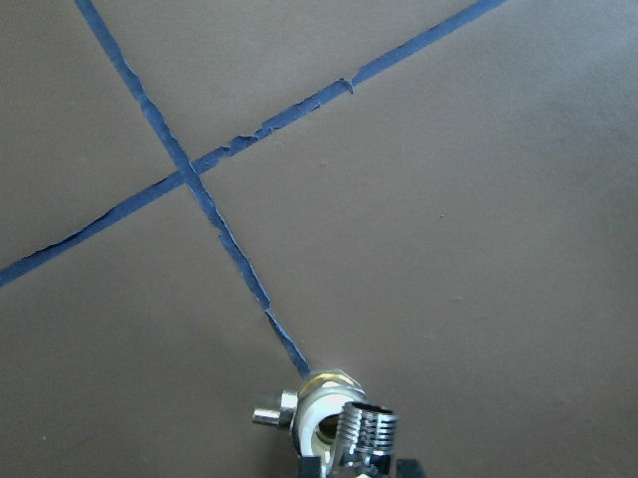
Along the viewing direction, how far away is the spot @ (367, 430)? Tell me briefly.
Answer: About 6.0 inches from the camera.
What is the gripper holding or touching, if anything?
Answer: It appears to be a metal fitting with a threaded end
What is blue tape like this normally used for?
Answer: Marking or masking surfaces
Measure the straight-line distance from pixel (409, 440) to pixel (324, 20). Answer in a sentence.
Answer: My estimate is 11.5 inches.
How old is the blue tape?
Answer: Can't tell from the photo
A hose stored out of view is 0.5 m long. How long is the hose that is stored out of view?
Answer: 0.5 m
